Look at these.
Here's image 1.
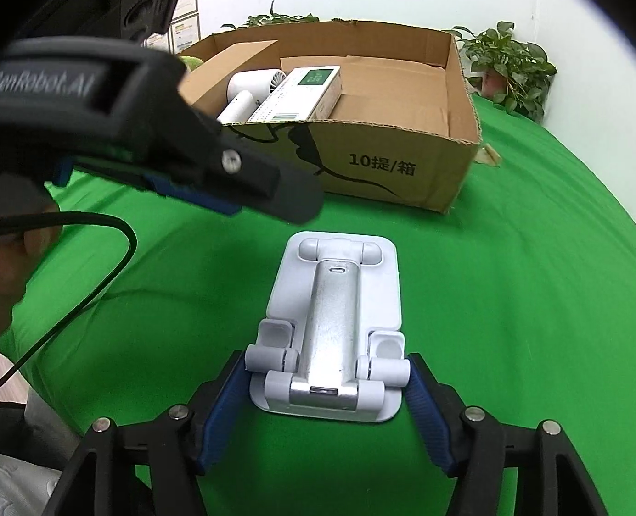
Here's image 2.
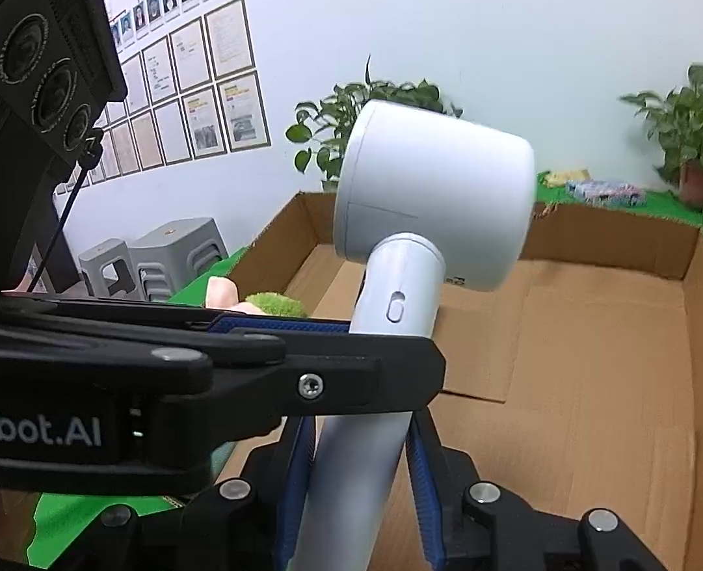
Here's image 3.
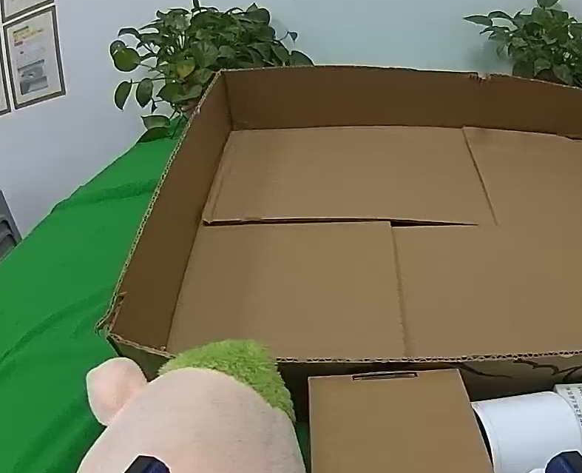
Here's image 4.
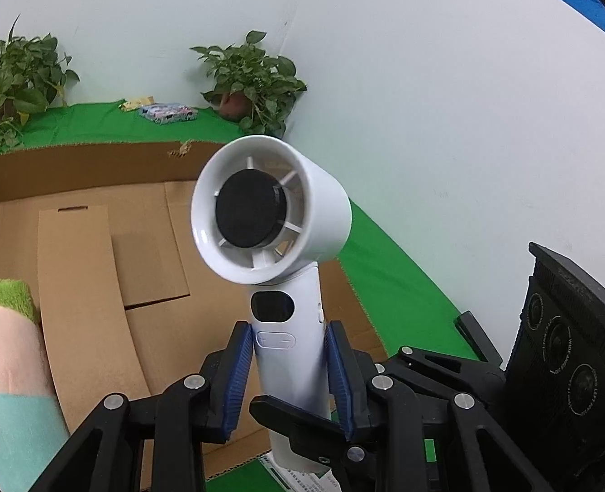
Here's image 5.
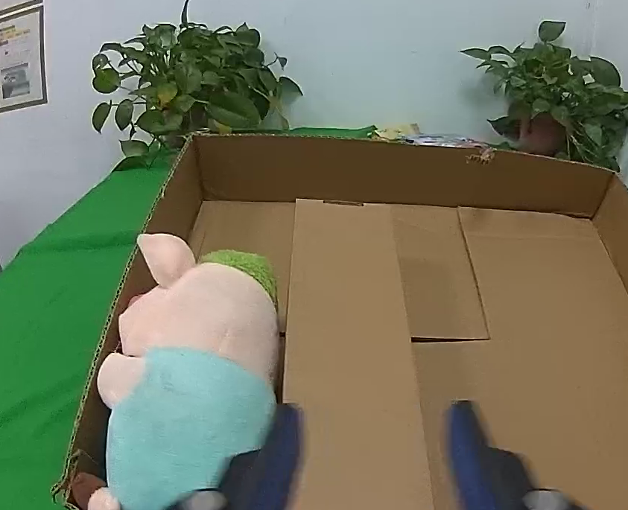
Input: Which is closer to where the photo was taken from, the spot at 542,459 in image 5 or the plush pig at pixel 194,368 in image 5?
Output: the plush pig at pixel 194,368 in image 5
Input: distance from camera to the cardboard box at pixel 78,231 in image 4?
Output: 8.3 in
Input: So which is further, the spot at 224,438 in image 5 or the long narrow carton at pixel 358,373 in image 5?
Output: the long narrow carton at pixel 358,373 in image 5
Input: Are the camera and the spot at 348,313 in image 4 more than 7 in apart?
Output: yes
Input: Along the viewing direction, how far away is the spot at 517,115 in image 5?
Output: 40.5 in
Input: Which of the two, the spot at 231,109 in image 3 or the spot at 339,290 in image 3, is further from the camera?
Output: the spot at 231,109 in image 3
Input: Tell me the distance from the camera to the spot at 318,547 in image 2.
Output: 3.7 in
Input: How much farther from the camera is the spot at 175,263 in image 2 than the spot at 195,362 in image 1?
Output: 49.6 in
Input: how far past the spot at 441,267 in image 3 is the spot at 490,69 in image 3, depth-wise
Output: 34.3 in
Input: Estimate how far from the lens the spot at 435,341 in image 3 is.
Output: 11.4 in
